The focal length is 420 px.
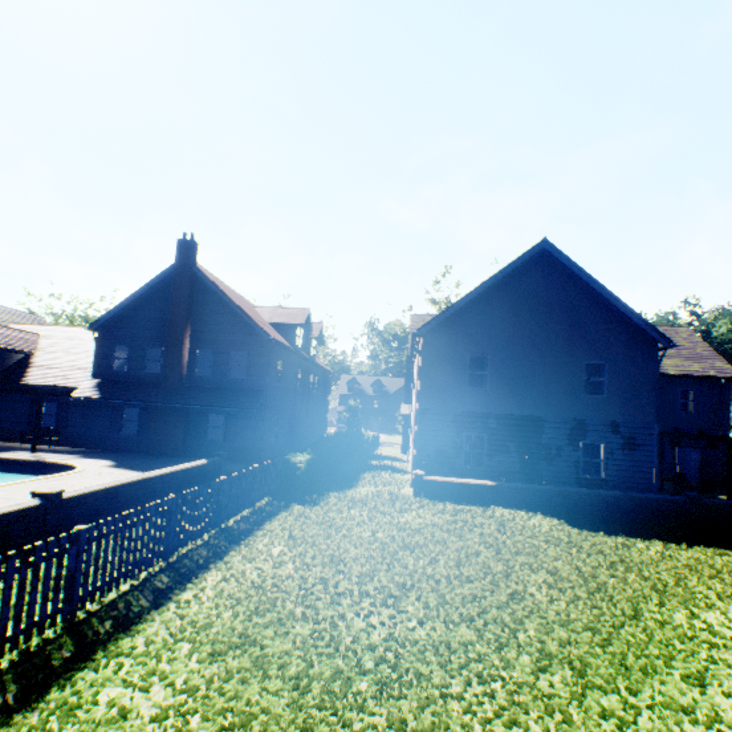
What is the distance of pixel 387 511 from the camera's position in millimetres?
13784

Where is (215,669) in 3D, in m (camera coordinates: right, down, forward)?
(-1.84, 3.71, 5.05)

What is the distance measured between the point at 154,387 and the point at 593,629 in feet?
76.0

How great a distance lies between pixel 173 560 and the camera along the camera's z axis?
8403 millimetres

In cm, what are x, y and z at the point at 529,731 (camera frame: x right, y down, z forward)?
(171, 382, 432)

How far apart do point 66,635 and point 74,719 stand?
1790 mm

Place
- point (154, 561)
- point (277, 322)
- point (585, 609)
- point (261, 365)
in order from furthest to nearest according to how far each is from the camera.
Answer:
point (277, 322)
point (261, 365)
point (154, 561)
point (585, 609)

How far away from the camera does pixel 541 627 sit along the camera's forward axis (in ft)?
21.5

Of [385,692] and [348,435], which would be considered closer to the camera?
[385,692]

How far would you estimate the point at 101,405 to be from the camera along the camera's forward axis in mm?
24132

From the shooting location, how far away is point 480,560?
31.0ft

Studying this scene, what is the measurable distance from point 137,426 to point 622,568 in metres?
23.9

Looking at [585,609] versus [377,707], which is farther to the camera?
[585,609]

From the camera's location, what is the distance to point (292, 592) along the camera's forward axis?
7.14 meters

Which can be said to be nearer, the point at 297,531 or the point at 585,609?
the point at 585,609

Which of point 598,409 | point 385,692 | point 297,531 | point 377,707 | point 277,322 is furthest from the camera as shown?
point 277,322

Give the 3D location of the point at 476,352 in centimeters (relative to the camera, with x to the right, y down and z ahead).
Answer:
(499, -59, 1922)

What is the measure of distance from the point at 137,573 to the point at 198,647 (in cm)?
278

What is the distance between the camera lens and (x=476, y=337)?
19290mm

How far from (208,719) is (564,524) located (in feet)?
41.0

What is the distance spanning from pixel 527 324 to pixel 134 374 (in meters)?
21.2

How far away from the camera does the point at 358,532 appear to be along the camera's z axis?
1113cm

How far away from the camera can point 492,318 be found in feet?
63.4
